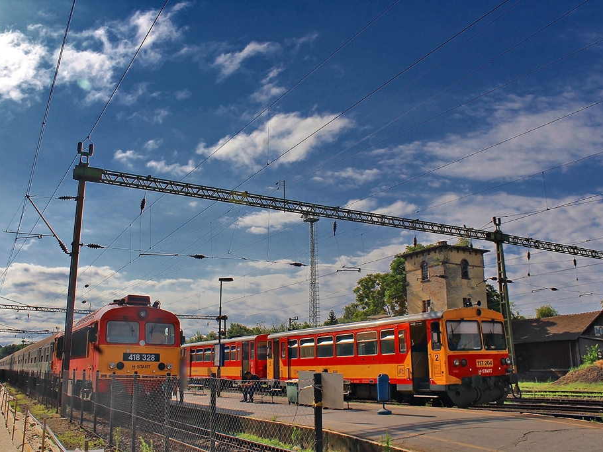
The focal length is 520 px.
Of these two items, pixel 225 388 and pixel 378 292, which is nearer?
pixel 225 388

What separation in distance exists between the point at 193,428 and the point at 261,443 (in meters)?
1.81

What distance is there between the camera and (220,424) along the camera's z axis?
495 inches

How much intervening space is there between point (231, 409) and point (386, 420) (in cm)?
454

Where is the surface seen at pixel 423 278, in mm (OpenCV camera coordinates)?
(10965, 4777, 47350)

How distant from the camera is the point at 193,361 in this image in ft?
115

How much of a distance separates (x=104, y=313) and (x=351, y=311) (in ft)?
158

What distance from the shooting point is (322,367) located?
2009 cm

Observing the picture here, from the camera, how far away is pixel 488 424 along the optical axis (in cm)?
1075

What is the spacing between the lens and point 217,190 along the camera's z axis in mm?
24016

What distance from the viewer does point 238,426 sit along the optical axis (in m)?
12.6

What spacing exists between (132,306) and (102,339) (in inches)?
55.6

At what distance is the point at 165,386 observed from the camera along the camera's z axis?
8658 millimetres

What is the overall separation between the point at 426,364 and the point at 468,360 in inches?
51.9

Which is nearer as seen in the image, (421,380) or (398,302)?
(421,380)

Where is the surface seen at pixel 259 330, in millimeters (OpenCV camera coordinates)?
(-5565, 13957, 69725)

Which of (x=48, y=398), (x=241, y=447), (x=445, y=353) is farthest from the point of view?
(x=48, y=398)

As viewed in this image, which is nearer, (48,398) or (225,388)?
(48,398)

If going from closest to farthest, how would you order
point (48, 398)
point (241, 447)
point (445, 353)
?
point (241, 447) → point (445, 353) → point (48, 398)

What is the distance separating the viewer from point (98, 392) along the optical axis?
41.1 feet

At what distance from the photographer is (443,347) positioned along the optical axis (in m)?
15.5

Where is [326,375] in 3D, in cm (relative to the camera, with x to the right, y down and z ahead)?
(26, 157, 551)

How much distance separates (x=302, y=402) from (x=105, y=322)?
12166 mm
